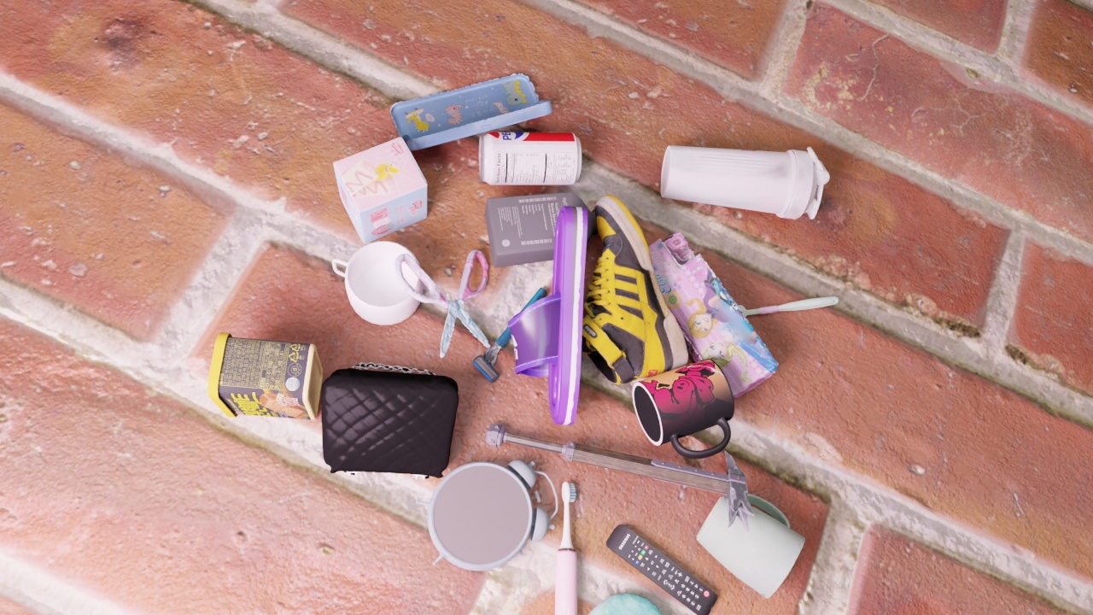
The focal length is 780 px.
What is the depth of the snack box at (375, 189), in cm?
100.2
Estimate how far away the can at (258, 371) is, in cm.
88.6
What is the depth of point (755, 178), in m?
1.036
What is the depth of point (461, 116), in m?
1.065
